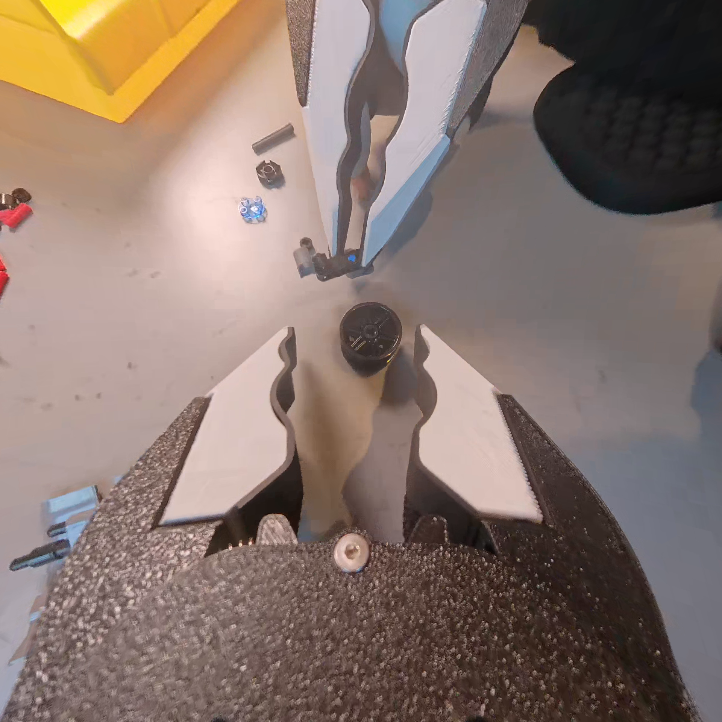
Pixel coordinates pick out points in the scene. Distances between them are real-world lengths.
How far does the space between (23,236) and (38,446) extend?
4.99 inches

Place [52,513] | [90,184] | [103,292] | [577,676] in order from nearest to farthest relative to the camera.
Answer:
[577,676]
[52,513]
[103,292]
[90,184]

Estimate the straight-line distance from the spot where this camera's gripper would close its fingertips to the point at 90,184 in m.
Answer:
0.200

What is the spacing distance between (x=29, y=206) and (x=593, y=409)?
340mm

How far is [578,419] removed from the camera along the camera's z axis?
156mm

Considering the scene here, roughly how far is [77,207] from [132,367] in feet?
0.380

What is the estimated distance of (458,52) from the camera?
0.369 feet

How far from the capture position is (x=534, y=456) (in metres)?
0.074

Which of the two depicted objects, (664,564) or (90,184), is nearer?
(664,564)

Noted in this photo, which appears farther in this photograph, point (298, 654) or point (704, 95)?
point (704, 95)

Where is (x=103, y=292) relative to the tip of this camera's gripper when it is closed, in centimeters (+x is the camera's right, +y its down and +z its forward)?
(-14.4, -2.4, 1.6)

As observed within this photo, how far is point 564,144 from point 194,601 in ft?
0.937

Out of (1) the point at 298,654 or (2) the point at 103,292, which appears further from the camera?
(2) the point at 103,292

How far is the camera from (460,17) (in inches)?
4.30

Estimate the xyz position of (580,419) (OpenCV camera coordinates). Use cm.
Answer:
(11.3, 3.0, 15.6)

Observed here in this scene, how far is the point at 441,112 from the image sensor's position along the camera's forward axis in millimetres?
120

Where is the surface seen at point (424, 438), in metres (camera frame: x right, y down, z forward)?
(0.017, 0.020, 0.079)

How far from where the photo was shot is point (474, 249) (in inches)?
7.31

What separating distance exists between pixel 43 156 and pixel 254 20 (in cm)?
19.1

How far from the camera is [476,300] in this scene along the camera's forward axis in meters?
0.175

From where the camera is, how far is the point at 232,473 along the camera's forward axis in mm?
69

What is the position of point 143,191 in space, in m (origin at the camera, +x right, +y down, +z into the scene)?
(-0.137, -0.106, 0.191)

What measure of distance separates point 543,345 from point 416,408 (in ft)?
0.264

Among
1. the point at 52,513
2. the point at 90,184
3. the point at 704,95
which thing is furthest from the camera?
the point at 704,95

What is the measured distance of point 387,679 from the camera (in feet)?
0.129

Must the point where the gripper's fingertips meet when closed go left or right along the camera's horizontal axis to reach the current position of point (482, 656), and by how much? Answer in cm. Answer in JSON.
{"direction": "right", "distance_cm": 1.7}

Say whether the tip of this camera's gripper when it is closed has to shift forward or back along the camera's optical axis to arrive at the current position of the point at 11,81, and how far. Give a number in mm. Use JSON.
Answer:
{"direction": "forward", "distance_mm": 57}
